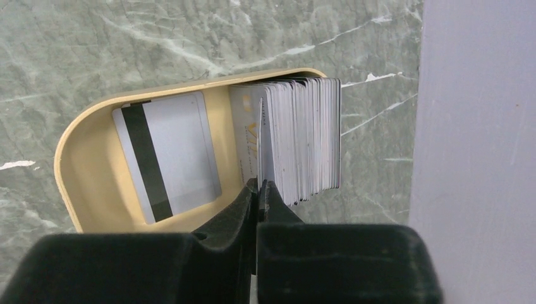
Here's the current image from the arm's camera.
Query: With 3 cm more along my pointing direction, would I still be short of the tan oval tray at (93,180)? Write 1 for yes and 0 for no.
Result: 0
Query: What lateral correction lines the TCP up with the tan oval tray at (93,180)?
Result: Left 4 in.
